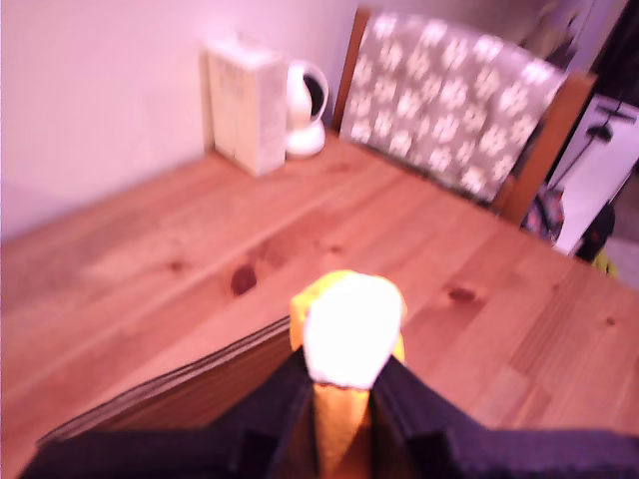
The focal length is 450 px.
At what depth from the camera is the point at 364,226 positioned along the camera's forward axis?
55.3cm

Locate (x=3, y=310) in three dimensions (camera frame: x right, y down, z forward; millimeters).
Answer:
(-296, 63, 419)

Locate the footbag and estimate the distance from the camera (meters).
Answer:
[348,334], 0.094 meters

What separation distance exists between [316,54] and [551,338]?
19.65 inches

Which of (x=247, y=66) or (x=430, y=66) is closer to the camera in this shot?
(x=247, y=66)

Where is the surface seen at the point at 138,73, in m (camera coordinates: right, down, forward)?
(-0.200, -0.185, 0.492)

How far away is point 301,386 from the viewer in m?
0.093

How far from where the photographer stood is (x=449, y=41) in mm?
580

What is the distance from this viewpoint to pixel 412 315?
457mm

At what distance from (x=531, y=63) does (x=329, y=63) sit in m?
0.296

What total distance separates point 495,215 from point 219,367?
43.4 centimetres

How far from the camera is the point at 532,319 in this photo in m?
0.467

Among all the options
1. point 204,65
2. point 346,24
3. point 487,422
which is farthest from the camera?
point 346,24

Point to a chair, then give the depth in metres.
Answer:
(546, 148), 0.564 metres

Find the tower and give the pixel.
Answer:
[191,394]

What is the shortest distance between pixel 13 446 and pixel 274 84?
0.429 metres

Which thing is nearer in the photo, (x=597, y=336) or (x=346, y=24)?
(x=597, y=336)

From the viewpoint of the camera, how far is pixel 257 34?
1.896 feet

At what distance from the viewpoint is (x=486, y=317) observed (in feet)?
1.518

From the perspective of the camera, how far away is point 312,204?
57.5 cm
